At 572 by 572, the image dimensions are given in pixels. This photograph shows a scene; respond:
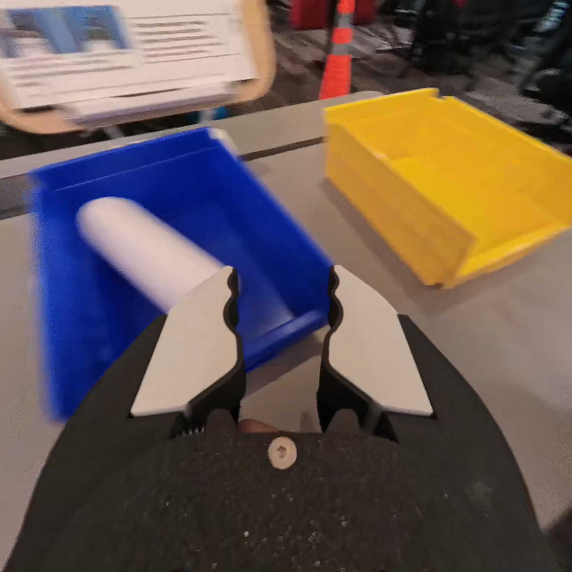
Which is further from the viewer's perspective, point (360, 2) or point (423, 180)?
point (360, 2)

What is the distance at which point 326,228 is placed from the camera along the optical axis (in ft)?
1.203

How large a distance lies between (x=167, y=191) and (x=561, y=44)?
7.092ft

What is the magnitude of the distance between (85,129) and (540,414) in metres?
0.594

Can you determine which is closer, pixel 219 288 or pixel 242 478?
pixel 242 478

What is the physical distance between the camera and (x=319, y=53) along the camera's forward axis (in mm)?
2743

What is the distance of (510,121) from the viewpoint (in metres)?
1.939

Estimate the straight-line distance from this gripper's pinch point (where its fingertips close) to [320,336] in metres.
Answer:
0.153

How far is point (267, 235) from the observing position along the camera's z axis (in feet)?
0.932

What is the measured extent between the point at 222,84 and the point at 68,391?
1.219 ft

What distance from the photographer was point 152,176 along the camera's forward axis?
0.322 meters

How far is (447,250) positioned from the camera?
0.256 m

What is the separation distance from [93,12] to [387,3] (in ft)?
17.950

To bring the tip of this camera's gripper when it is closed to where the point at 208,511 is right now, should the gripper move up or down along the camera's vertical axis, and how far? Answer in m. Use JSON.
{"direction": "down", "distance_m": 0.049}

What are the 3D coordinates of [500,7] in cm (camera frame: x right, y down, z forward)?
(169.7, -219.6, 189.5)

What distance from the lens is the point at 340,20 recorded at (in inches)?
54.55

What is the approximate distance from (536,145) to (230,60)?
41.5cm

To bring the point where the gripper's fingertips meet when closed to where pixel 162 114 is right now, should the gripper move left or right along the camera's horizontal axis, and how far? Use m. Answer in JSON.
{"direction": "left", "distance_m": 0.163}

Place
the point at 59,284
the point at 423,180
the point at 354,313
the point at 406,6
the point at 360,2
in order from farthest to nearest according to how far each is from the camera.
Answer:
the point at 406,6, the point at 360,2, the point at 423,180, the point at 59,284, the point at 354,313

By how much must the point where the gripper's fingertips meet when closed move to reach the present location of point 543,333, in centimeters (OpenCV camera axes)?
(30.2, 6.5, 13.7)

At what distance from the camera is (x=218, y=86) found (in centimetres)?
31.2

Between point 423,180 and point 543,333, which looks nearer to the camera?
point 543,333

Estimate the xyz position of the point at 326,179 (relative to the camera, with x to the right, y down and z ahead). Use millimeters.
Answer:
(73, -192, 432)

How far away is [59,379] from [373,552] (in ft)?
0.645

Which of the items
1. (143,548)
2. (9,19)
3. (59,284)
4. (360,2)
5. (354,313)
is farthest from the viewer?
(360,2)

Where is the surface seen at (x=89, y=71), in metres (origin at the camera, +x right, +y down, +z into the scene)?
(-0.224, -0.245, 0.273)

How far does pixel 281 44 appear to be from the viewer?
9.522ft
